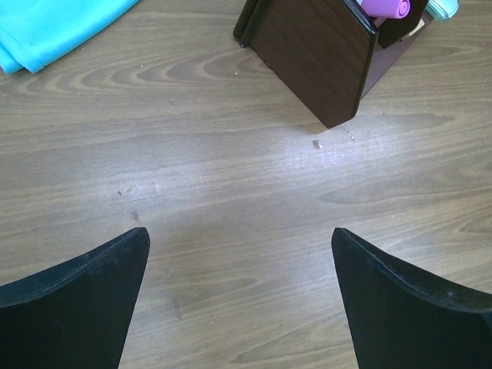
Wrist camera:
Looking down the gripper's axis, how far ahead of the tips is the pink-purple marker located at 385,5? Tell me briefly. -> Approximately 5.3 inches.
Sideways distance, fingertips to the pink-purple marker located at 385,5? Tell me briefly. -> About 3.5 inches to the right, I think.
